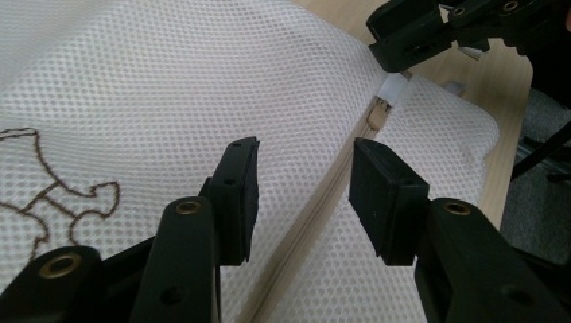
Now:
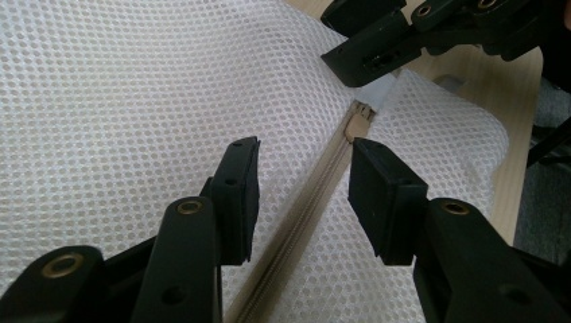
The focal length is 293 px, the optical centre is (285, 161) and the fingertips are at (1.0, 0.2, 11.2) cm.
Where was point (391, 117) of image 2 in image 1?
[403, 110]
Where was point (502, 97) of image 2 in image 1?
[497, 100]
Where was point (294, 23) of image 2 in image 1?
[328, 35]
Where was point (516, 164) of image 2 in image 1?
[506, 156]
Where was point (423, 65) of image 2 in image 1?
[430, 72]
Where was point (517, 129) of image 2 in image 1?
[508, 127]
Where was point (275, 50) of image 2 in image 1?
[313, 55]
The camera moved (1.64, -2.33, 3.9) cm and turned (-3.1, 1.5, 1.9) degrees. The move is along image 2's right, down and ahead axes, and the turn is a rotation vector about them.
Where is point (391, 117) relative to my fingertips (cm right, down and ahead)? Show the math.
In image 1: (403, 110)
Lens distortion: small
Corrected for the turn = (403, 110) rotated by (3.1, -1.5, -1.9) degrees = (393, 90)
Disparity in y = 90 - 117 = -27 px
Pixels from centre = 90 - 161 = -71 px
Depth = (focal length * move down - pixels from centre * move ahead) / disparity = (293 * (-2.33) - (-71) * 3.9) / (-27) = (-682.69 - (-276.9)) / (-27) = -405.79 / (-27) = 15.0 cm
Right of the camera = (x - centre x) * depth / focal length = (391 - 285) * 15.0 / 293 = 5.4 cm
Down from the camera = (y - centre y) * depth / focal length = (117 - 161) * 15.0 / 293 = -2.3 cm
Offset = (right, down, depth) - fingertips = (5.4, -2.3, 15.0) - (1.0, 0.2, 11.2) = (4.4, -2.5, 3.8) cm
Between the fingers? no
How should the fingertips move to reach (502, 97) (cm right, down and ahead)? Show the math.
In image 1: (497, 100)
Lens distortion: small
Corrected for the turn = (497, 100) rotated by (3.1, -1.5, -1.9) degrees = (486, 78)
Disparity in y = 78 - 97 = -19 px
Pixels from centre = 78 - 161 = -83 px
Depth = (focal length * move down - pixels from centre * move ahead) / disparity = (293 * (-2.33) - (-83) * 3.9) / (-19) = (-682.69 - (-323.7)) / (-19) = -358.99 / (-19) = 18.9 cm
Right of the camera ≈ 14.2 cm
Down from the camera ≈ -4.2 cm
Offset = (right, down, depth) - fingertips = (14.2, -4.2, 18.9) - (1.0, 0.2, 11.2) = (13.2, -4.4, 7.7) cm
Between the fingers? no
